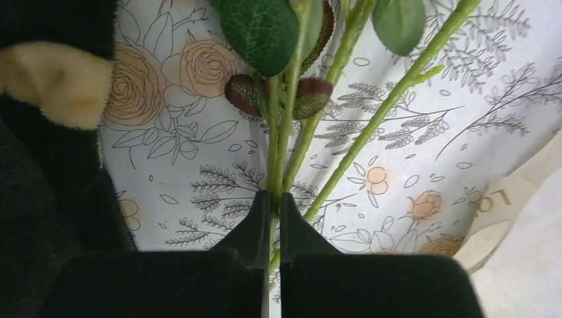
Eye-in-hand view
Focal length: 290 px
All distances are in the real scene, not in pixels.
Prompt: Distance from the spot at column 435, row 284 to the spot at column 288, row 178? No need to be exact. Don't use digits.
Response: one hundred twenty millimetres

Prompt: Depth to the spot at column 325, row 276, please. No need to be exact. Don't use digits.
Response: thirty-two millimetres

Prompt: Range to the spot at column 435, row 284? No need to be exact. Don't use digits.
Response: thirty-one millimetres

